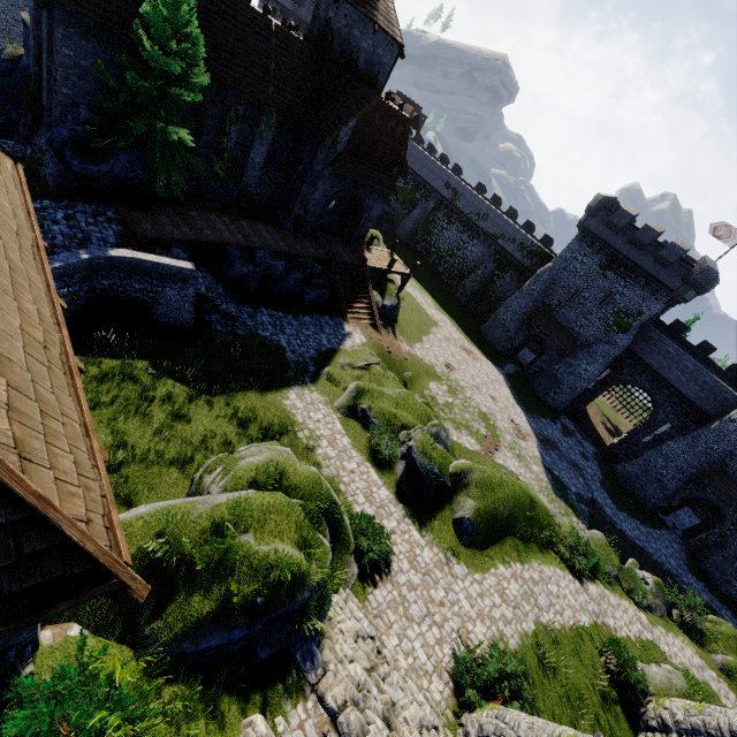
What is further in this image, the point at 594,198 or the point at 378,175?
the point at 594,198

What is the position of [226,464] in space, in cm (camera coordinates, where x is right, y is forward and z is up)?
(-406, 1052, -275)

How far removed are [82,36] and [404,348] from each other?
932 inches

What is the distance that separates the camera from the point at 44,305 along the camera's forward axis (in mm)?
4367

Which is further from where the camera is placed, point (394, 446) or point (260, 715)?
point (394, 446)

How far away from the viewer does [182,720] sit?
19.0ft

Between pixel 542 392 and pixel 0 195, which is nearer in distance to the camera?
pixel 0 195

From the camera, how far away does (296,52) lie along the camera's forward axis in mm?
20656

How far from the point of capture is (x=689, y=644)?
19297mm

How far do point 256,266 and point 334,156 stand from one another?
850cm

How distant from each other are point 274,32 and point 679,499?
4503 cm

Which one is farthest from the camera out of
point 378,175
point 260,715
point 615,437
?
point 615,437

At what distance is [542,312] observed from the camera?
38094 millimetres

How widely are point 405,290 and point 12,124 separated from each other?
99.7 feet

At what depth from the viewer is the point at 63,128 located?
1456cm

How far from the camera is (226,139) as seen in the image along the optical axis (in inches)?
818

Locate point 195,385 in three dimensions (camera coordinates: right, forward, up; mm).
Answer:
(-6897, 14664, -664)

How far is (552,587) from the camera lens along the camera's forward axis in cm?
1548

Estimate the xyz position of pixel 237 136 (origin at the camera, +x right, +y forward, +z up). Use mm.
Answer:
(-7504, 21156, 13322)

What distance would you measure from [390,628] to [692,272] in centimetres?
3527

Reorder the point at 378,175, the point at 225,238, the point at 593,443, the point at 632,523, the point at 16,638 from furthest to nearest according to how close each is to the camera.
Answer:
the point at 593,443
the point at 632,523
the point at 378,175
the point at 225,238
the point at 16,638

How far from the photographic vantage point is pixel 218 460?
11.1 m

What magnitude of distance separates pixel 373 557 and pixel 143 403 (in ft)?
31.0
